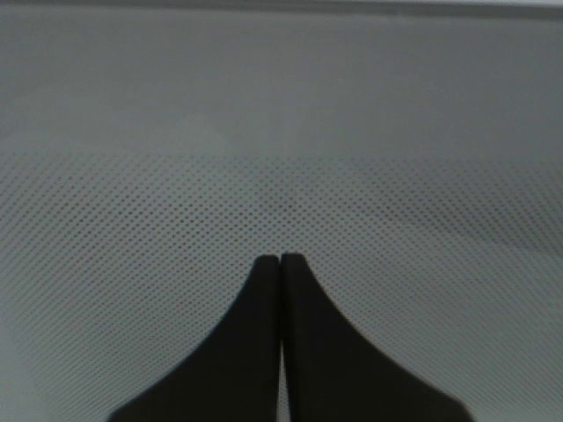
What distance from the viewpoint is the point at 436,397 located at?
0.192 ft

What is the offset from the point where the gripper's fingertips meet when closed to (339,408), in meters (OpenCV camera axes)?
(0.008, -0.004, -0.065)

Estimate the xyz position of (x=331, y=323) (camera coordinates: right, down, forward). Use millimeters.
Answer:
(10, 25, 83)

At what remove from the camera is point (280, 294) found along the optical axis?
99 millimetres

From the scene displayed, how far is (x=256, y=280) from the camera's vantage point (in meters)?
0.10

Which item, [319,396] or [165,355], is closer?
[319,396]

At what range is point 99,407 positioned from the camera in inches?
10.04

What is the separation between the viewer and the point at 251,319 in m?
0.09

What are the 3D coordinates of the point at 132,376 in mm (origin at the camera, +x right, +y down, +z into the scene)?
(-84, 106, 250)

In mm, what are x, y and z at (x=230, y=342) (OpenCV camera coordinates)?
(-9, 27, 77)

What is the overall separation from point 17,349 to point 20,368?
13mm

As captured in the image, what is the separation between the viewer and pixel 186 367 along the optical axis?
69 mm

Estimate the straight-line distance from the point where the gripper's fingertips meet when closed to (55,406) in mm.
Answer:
208

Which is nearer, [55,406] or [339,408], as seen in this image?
[339,408]

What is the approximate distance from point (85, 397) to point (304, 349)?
0.23m

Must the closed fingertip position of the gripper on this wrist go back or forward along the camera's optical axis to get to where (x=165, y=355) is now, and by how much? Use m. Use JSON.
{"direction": "forward", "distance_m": 0.126}

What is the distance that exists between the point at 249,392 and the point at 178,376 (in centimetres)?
1.3

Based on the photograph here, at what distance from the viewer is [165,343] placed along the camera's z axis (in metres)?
0.24

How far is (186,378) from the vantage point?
6.6cm

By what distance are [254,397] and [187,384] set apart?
1.1 centimetres

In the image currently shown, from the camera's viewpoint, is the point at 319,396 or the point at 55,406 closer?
the point at 319,396

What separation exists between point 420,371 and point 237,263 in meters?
0.14

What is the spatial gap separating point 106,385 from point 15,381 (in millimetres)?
51

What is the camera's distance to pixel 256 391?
0.201 ft
